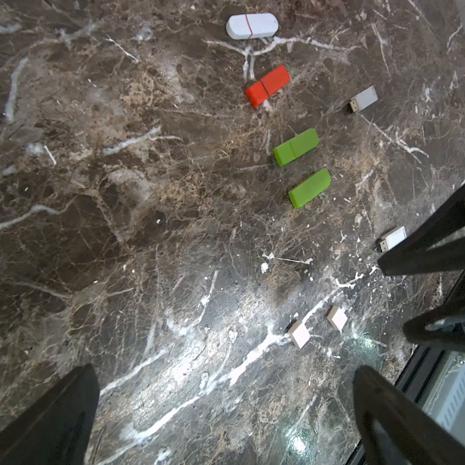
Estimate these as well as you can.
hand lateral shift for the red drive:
0.05m right
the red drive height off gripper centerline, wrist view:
0.10m up
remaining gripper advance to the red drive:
0.23m
